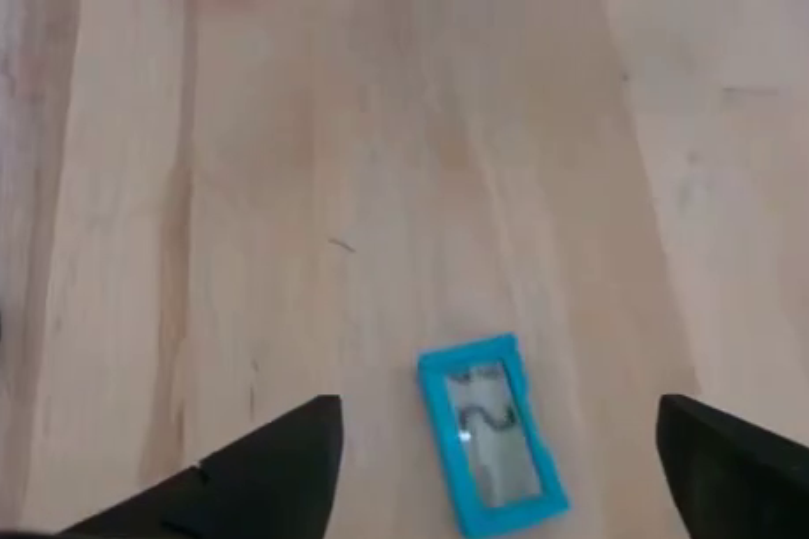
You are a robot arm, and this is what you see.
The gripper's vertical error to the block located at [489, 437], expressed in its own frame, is 5 cm down.
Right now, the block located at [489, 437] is 9 cm from the gripper tips.
